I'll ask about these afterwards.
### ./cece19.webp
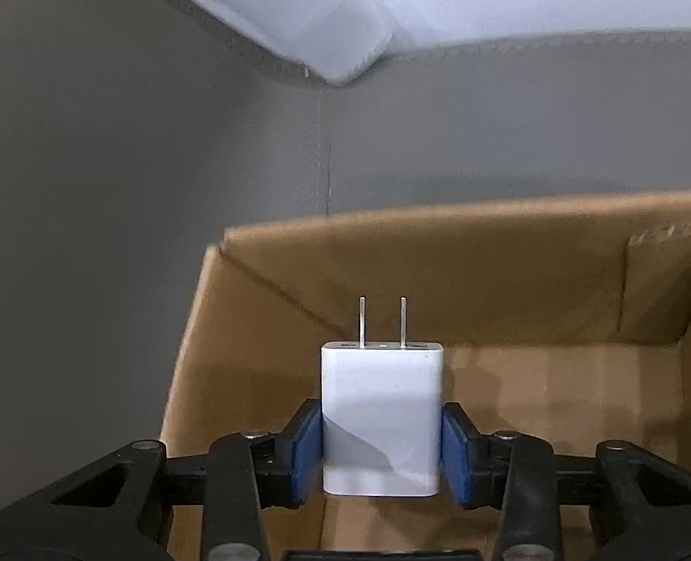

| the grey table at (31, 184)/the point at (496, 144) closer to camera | the grey table at (31, 184) |
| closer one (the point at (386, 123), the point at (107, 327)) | the point at (107, 327) |
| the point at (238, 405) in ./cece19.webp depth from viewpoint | 16.9 cm |
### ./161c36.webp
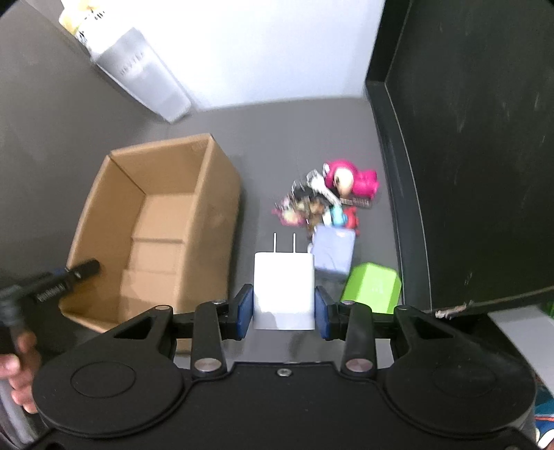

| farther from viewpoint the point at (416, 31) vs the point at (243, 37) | the point at (243, 37) |
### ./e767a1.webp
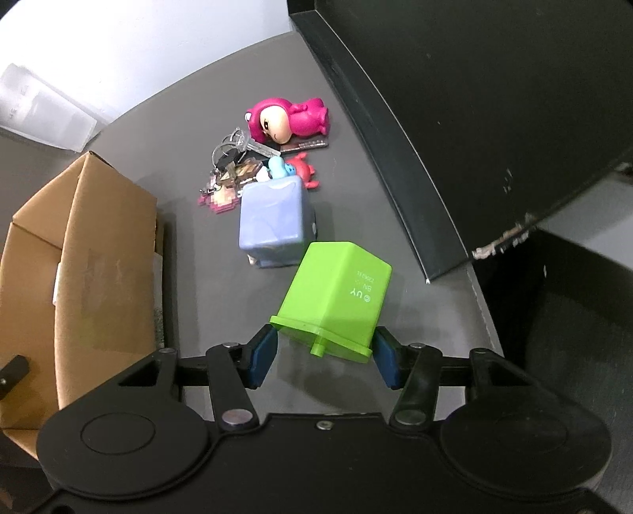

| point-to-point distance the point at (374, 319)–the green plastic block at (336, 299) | 2.2 cm |
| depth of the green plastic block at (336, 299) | 13.0 cm |
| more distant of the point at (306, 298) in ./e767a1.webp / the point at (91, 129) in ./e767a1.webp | the point at (91, 129) in ./e767a1.webp |
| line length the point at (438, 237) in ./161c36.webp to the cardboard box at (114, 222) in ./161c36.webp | 38.3 cm |
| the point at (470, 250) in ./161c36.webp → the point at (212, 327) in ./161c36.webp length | 22.5 cm |
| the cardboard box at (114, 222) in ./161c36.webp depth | 27.5 cm |
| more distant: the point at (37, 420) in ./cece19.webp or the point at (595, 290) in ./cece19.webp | the point at (37, 420) in ./cece19.webp |
